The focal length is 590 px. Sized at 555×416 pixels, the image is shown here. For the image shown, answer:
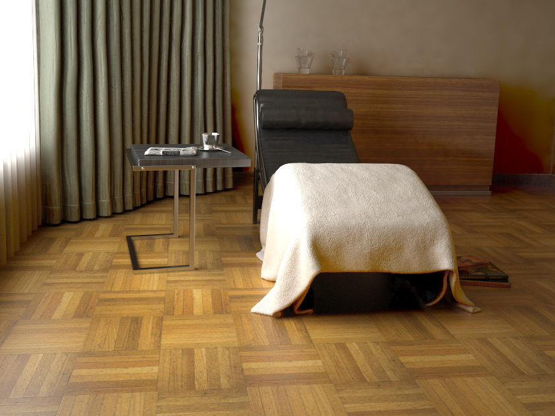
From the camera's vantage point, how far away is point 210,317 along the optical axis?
7.40ft

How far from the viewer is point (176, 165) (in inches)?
102

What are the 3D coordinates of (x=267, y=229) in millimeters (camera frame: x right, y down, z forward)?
(-51, 105, 2893)

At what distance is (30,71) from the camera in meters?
2.93

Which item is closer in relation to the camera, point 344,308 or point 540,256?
point 344,308

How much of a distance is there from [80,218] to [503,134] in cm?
349

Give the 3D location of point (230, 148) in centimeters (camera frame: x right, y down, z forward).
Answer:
(-24, -31, 300)

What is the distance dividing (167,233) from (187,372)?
1.45 meters

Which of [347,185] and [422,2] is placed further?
[422,2]

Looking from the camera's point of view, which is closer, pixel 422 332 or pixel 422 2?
pixel 422 332

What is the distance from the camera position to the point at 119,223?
347cm

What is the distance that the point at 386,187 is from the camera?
97.5 inches

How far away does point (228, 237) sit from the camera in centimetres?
327

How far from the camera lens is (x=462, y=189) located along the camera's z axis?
4.58 m

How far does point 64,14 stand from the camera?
3.13m

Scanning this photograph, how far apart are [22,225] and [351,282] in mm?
1625

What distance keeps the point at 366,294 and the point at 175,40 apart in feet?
7.42

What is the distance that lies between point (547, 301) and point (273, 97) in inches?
74.5

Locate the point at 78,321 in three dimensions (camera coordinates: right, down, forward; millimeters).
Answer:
(-728, 411, 2175)

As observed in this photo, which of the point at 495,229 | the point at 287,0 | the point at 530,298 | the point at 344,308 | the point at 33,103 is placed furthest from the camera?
the point at 287,0

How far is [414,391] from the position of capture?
1815mm

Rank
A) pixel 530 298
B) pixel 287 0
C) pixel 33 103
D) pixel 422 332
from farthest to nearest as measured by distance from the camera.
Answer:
1. pixel 287 0
2. pixel 33 103
3. pixel 530 298
4. pixel 422 332

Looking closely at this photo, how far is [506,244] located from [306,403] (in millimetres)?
2033
